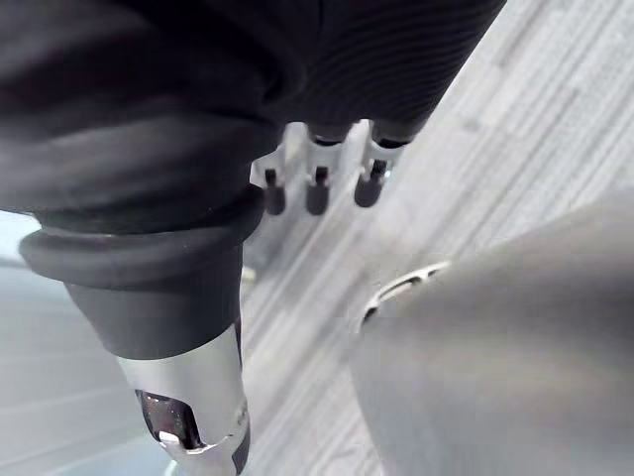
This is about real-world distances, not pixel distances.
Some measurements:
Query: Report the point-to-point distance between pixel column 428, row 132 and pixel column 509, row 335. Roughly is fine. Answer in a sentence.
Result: The distance is about 24 inches.
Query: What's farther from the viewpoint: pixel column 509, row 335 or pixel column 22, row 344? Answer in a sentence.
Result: The farther one is pixel column 22, row 344.
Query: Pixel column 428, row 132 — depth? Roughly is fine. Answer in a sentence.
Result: I'd estimate 25 inches.
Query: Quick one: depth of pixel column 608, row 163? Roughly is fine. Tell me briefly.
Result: Depth: 20 inches.
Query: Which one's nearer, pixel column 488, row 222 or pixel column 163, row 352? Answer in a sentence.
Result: Pretty sure it's pixel column 163, row 352.
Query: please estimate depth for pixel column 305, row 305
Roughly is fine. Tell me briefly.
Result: 27 inches, roughly.
